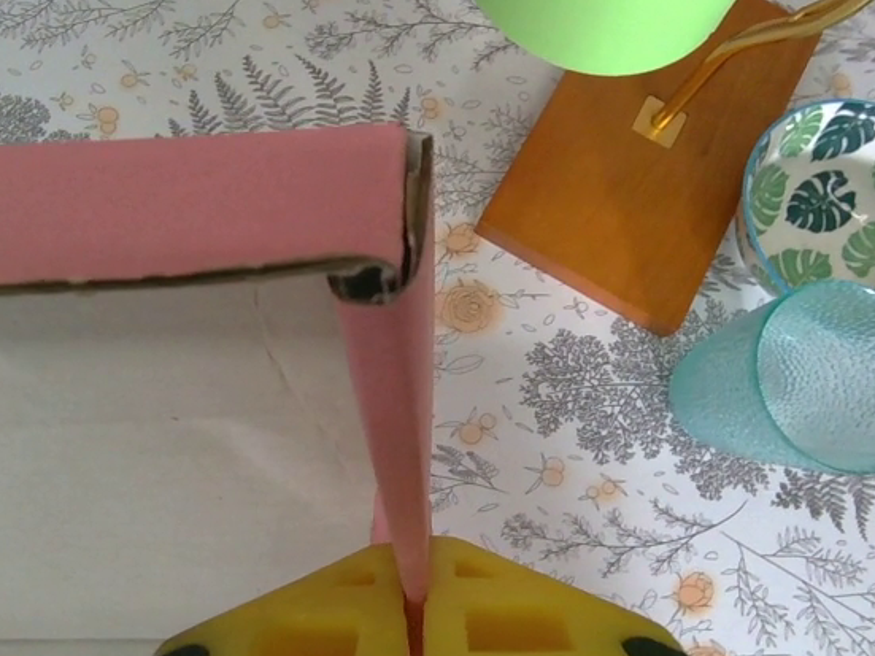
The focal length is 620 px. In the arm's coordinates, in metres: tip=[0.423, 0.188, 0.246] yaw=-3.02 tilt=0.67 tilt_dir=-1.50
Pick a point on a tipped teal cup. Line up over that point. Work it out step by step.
Tipped teal cup: at (813, 377)
Going straight down, the gripper lands at: (389, 510)
Gap right in the image ≈ 0.208 m
Gap up in the image ≈ 0.060 m
Image right, in the arm's axes = (cos(yaw), sin(yaw)) = (cos(-3.02), sin(-3.02)) = (-0.993, -0.121)
Image up, in the arm's axes = (-sin(yaw), cos(yaw)) = (0.121, -0.993)
Move = gap right * image right + gap up * image up = 0.208 * (-0.993, -0.121) + 0.060 * (0.121, -0.993) = (-0.199, -0.085) m
New position = tip + move = (0.423, 0.188) + (-0.199, -0.085) = (0.224, 0.103) m
Distance to move = sqrt((-0.199)^2 + (-0.085)^2) = 0.216 m
Lined up already (within 0.02 m)? 0.216 >= 0.02, so no
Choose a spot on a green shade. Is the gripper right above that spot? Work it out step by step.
Green shade: at (607, 5)
Going straight down, the gripper lands at: (389, 510)
Gap right in the image ≈ 0.053 m
Gap up in the image ≈ 0.129 m
Image right, in the arm's axes = (cos(yaw), sin(yaw)) = (cos(-3.02), sin(-3.02)) = (-0.993, -0.121)
Image up, in the arm's axes = (-sin(yaw), cos(yaw)) = (0.121, -0.993)
Move = gap right * image right + gap up * image up = 0.053 * (-0.993, -0.121) + 0.129 * (0.121, -0.993) = (-0.037, -0.135) m
New position = tip + move = (0.423, 0.188) + (-0.037, -0.135) = (0.386, 0.053) m
Distance to move = sqrt((-0.037)^2 + (-0.135)^2) = 0.140 m
Lined up (within 0.02 m)? 0.140 >= 0.02, so no
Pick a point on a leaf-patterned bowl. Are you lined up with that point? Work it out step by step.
Leaf-patterned bowl: at (831, 196)
Going straight down, the gripper lands at: (389, 510)
Gap right in the image ≈ 0.251 m
Gap up in the image ≈ 0.167 m
Image right, in the arm's axes = (cos(yaw), sin(yaw)) = (cos(-3.02), sin(-3.02)) = (-0.993, -0.121)
Image up, in the arm's axes = (-sin(yaw), cos(yaw)) = (0.121, -0.993)
Move = gap right * image right + gap up * image up = 0.251 * (-0.993, -0.121) + 0.167 * (0.121, -0.993) = (-0.229, -0.196) m
New position = tip + move = (0.423, 0.188) + (-0.229, -0.196) = (0.194, -0.008) m
Distance to move = sqrt((-0.229)^2 + (-0.196)^2) = 0.301 m
Lined up (within 0.02 m)? 0.301 >= 0.02, so no
